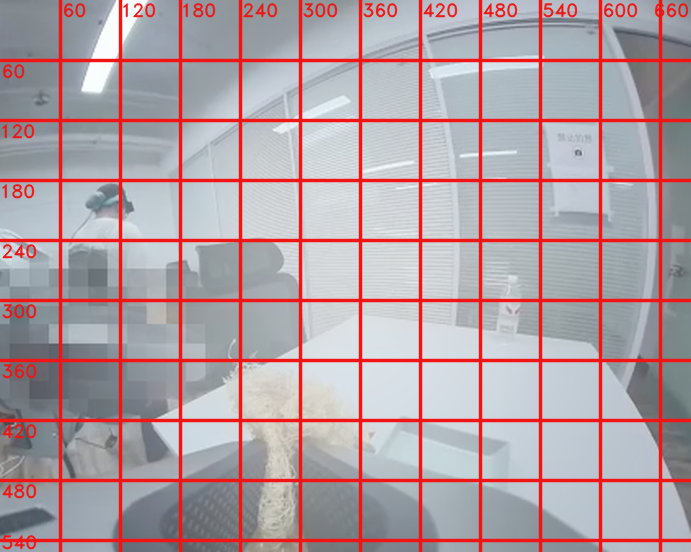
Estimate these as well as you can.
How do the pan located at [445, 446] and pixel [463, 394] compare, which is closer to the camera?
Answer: pan located at [445, 446]
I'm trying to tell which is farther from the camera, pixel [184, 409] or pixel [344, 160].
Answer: pixel [344, 160]
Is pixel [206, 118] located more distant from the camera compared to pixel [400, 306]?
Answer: Yes.
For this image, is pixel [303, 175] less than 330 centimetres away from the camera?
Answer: Yes.
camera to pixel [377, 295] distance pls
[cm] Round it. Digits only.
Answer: 159
